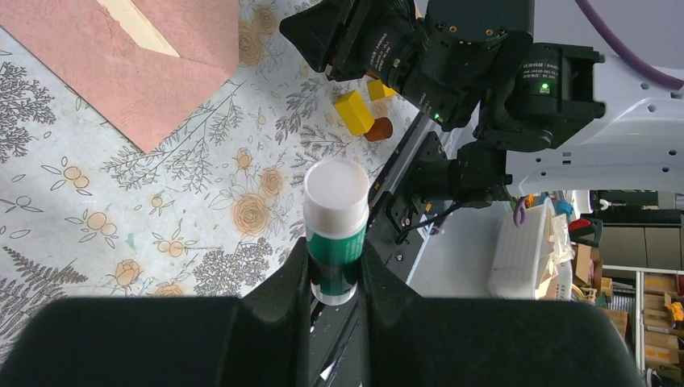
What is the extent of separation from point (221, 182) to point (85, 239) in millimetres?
114

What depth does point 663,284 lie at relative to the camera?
3431 millimetres

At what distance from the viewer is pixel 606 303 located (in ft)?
11.623

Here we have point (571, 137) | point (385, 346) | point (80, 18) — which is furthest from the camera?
point (571, 137)

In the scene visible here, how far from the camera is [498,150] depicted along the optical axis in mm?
445

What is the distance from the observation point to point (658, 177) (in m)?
0.354

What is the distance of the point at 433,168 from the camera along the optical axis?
52.8 cm

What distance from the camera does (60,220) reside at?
234 mm

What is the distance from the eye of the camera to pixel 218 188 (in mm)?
319

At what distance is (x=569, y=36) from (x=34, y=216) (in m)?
0.755

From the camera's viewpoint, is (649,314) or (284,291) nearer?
(284,291)

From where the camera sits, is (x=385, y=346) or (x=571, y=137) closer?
(x=385, y=346)

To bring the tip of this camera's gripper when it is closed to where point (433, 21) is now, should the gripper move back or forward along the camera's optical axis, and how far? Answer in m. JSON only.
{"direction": "forward", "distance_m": 0.066}

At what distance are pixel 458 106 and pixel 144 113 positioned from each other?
252mm

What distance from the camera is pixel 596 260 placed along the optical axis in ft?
11.885

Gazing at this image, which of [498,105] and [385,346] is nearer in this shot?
[385,346]

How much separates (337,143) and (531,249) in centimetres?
49.2

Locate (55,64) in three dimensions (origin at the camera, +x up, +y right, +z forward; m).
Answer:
(0.091, -0.197, 0.235)

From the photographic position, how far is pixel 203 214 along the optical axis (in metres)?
0.307

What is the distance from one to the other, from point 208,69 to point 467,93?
22.7 cm

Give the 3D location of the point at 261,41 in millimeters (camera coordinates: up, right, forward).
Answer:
(163, -86, 362)

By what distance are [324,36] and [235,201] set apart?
18.0 cm

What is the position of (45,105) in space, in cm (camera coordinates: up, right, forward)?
(6.2, -20.1, 23.1)

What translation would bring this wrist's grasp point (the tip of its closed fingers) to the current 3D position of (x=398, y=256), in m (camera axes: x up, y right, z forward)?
(-0.069, 0.083, 0.362)

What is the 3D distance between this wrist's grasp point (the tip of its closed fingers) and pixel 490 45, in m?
0.165

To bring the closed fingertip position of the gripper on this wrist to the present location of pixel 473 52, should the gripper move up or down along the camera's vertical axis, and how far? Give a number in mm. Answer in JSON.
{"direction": "up", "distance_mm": 114}

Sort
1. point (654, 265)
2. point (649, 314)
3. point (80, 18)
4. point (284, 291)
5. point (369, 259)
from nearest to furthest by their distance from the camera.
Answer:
point (284, 291) < point (369, 259) < point (80, 18) < point (649, 314) < point (654, 265)
